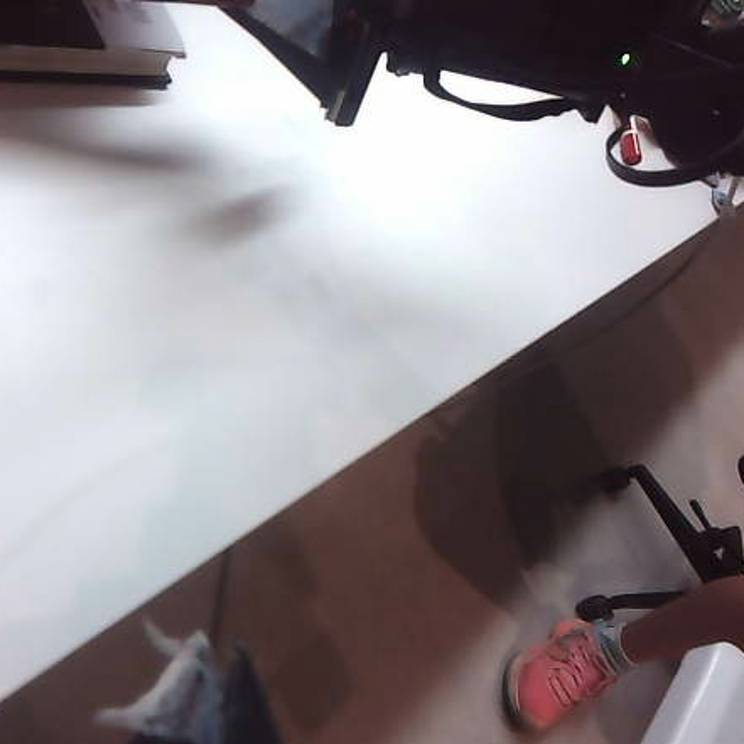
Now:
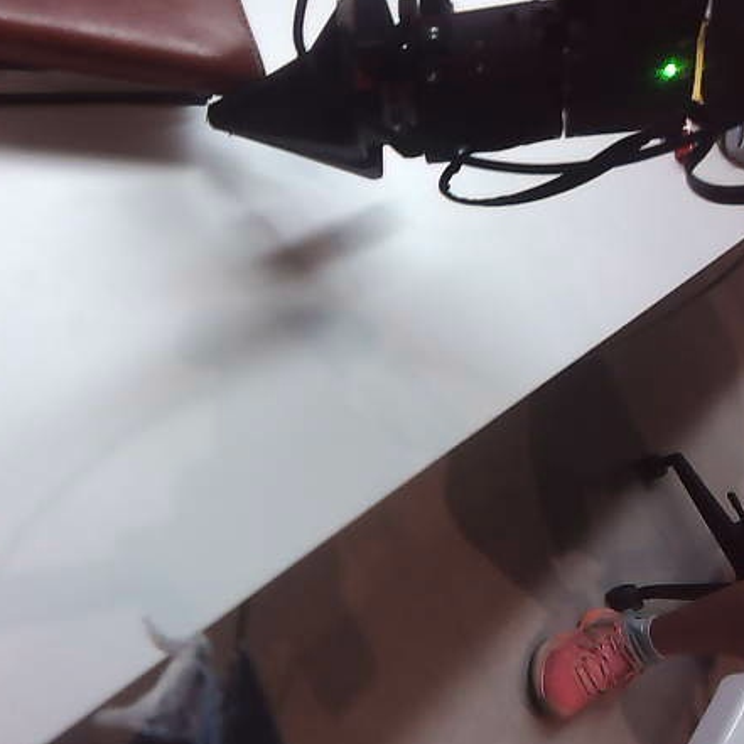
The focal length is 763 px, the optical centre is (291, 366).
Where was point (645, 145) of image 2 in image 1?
moved
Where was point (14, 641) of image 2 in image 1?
out of view
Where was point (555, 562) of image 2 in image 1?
[526, 574]
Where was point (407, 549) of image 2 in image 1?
[379, 563]
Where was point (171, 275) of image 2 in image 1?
[136, 247]
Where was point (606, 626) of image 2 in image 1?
[577, 636]
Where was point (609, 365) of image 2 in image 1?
[570, 380]
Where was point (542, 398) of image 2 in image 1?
[506, 414]
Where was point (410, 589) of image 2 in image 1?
[383, 604]
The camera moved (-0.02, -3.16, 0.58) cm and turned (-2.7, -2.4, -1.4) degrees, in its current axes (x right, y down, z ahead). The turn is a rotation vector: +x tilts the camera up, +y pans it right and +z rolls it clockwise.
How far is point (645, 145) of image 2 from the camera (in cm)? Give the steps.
Same point in image 1: it moved, so can't triangulate
Depth by eye ≈ 32.2 cm
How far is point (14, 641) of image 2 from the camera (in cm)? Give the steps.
Same point in image 1: out of view, so can't triangulate
Depth by eye ≈ 25.0 cm
